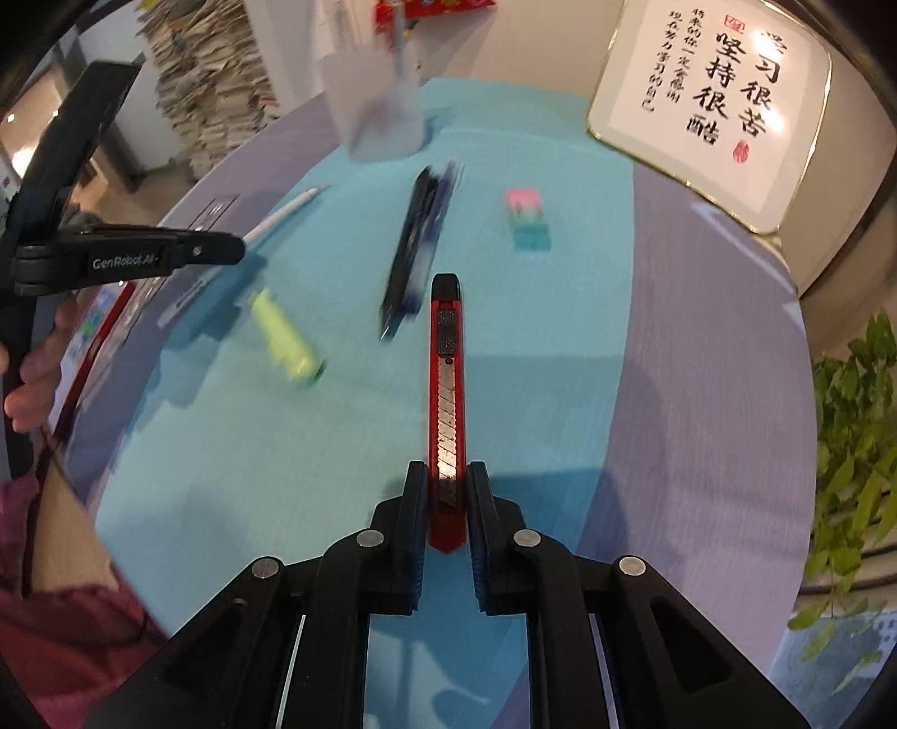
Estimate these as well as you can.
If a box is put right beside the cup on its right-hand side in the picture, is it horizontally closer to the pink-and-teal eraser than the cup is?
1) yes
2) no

1)

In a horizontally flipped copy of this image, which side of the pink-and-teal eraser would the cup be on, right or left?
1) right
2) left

1)

